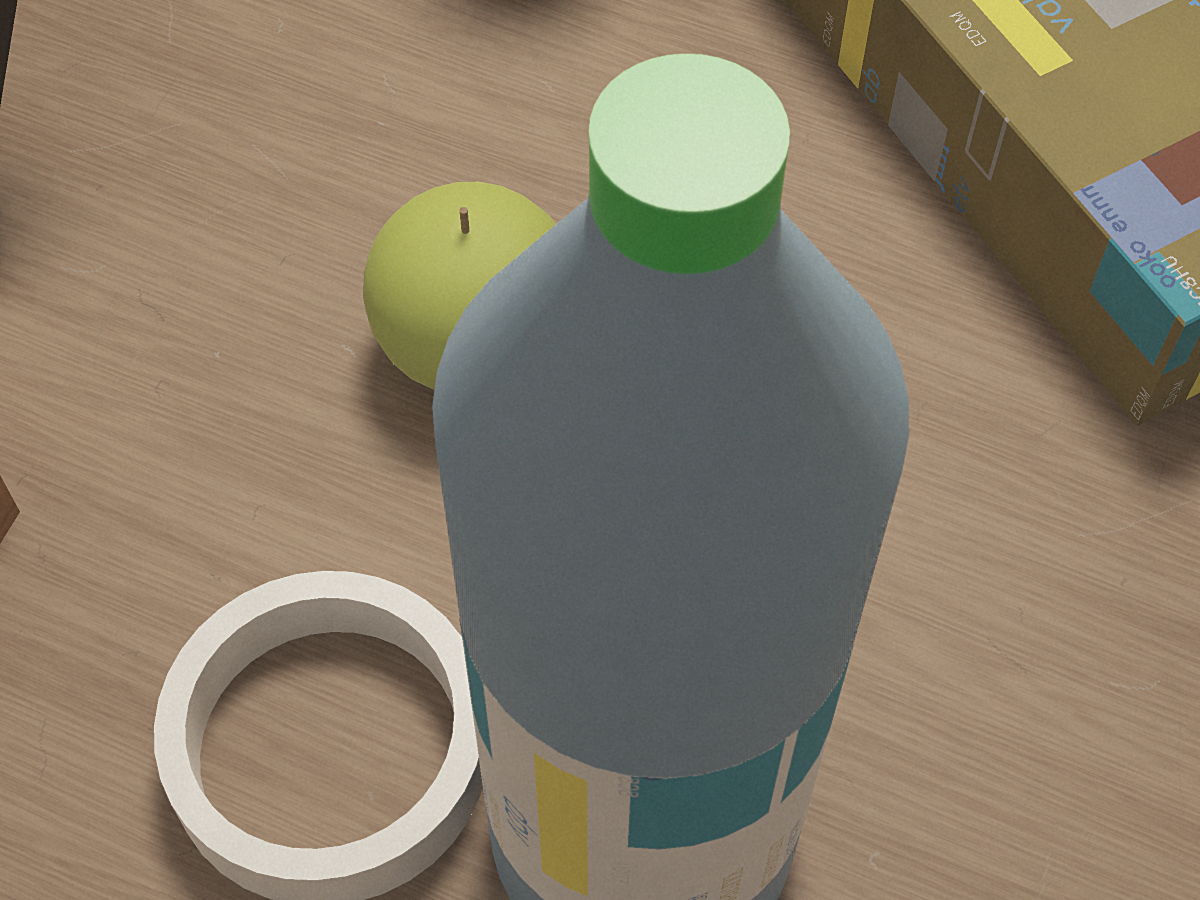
the spot at (1120,202) depth beyond the bottle at (664,505) = 10.8 inches
which farther the spot at (434,276) or the spot at (662,745) = the spot at (434,276)
3D distance between the spot at (812,366) and the spot at (1117,284) = 12.0 inches
range the spot at (662,745) to the bottle at (664,505) = 3.2 inches
camera-nearest of the spot at (1151,305) and the spot at (812,366) = the spot at (812,366)
